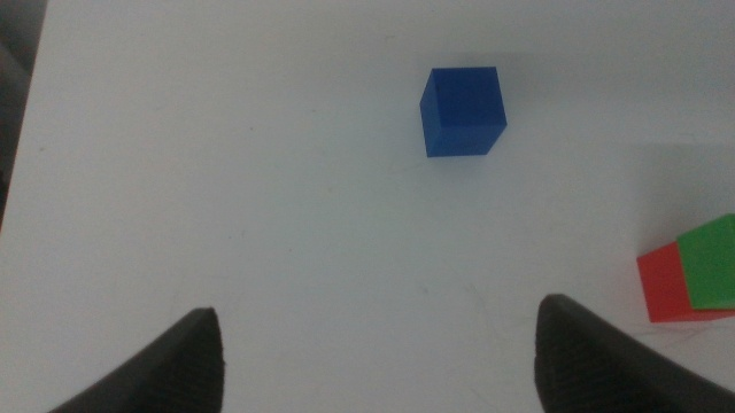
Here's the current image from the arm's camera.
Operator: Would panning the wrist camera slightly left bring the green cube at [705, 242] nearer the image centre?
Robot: no
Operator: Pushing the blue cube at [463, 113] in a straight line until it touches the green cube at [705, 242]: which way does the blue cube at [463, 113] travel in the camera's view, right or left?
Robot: right
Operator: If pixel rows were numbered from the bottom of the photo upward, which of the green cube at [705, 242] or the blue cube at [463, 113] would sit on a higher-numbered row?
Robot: the blue cube
